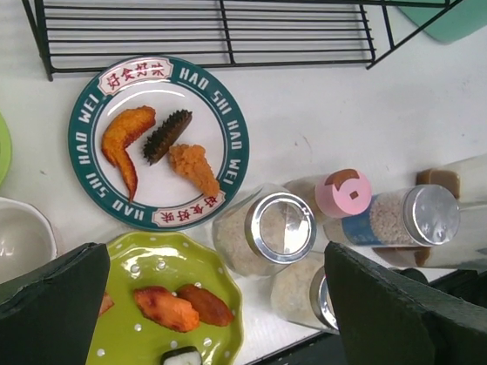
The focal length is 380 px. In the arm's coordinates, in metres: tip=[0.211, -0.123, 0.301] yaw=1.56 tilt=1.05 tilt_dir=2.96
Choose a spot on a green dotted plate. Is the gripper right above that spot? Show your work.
Green dotted plate: at (163, 260)
Where the gripper would land: (145, 259)
Offset right in the picture ≈ 0.019 m
Offset up in the picture ≈ -0.001 m
Picture right, in the arm's axes = (cos(yaw), sin(yaw)) = (cos(1.56), sin(1.56)) = (0.011, 1.000)
Picture up, in the arm's axes = (-sin(yaw), cos(yaw)) = (-1.000, 0.011)
Move = offset right × picture right + offset up × picture up = 0.019 × (0.011, 1.000) + (-0.001) × (-1.000, 0.011) = (0.001, 0.019) m
Goal = tip + move = (0.211, -0.123) + (0.001, 0.019) = (0.212, -0.104) m
Distance to move = √(0.001² + 0.019²) = 0.019 m
Lined up (within 0.02 m)? 0.019 < 0.02, so yes
